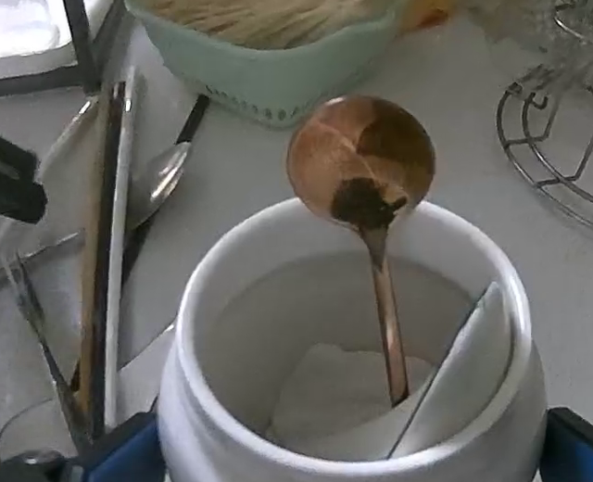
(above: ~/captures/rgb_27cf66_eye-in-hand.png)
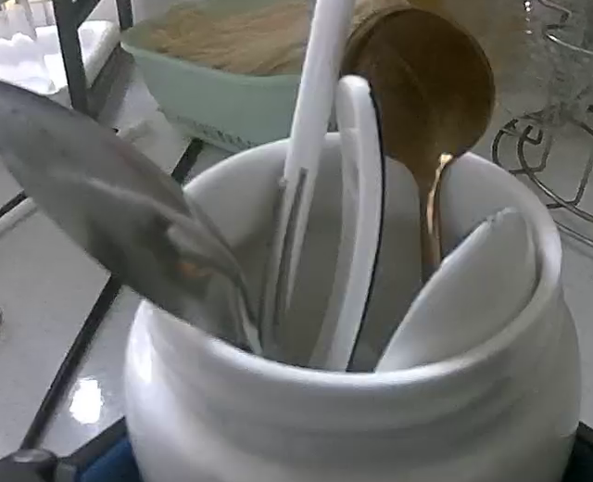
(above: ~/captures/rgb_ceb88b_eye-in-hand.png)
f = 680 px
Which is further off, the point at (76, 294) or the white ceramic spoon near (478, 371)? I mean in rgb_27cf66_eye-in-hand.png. The point at (76, 294)
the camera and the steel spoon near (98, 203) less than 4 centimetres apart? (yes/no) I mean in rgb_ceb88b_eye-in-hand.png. No
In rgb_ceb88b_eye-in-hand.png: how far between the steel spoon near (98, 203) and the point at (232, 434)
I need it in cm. ~3.2 centimetres
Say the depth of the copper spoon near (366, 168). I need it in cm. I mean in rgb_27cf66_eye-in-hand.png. ~12.4 centimetres
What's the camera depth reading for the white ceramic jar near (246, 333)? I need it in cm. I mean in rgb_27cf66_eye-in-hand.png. ~13.8 centimetres
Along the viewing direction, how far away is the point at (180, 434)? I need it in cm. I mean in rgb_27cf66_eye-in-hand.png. ~11.2 centimetres
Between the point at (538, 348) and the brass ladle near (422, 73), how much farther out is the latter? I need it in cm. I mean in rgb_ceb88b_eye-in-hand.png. ~2.1 centimetres
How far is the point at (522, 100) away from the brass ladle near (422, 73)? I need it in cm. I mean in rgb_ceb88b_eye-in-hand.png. ~36.0 centimetres
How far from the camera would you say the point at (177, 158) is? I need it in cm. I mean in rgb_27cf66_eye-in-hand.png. ~34.5 centimetres
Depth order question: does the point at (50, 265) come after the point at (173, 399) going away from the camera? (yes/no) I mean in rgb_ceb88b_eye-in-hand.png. Yes
